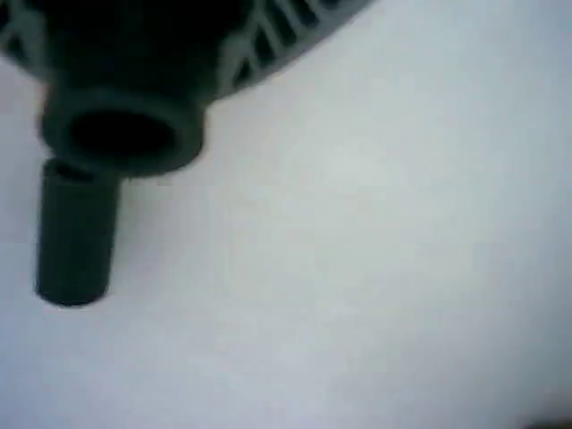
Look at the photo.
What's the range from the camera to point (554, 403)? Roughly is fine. 18 centimetres.
